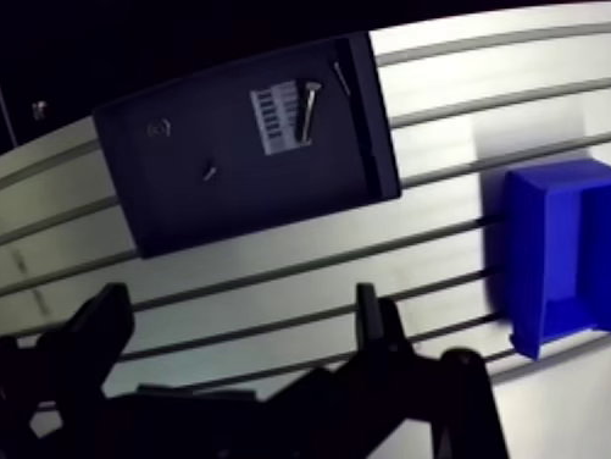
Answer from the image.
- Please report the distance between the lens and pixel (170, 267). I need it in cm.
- The camera is 39.3 cm from pixel (170, 267).
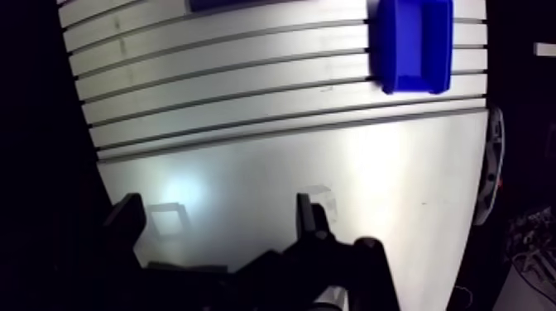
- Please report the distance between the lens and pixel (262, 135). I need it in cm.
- The camera is 56.0 cm from pixel (262, 135).
